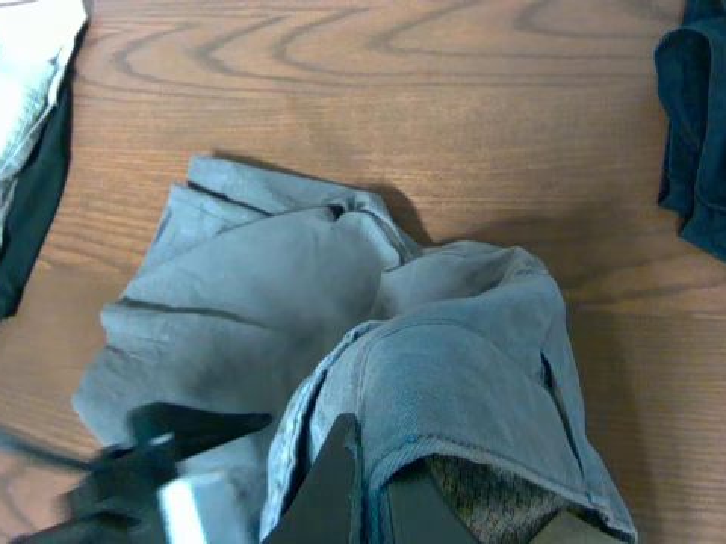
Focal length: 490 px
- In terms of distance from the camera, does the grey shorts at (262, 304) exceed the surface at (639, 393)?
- Yes.
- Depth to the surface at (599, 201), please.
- 386 millimetres.
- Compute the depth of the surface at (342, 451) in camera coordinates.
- 75 millimetres.
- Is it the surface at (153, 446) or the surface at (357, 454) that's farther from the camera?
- The surface at (153, 446).
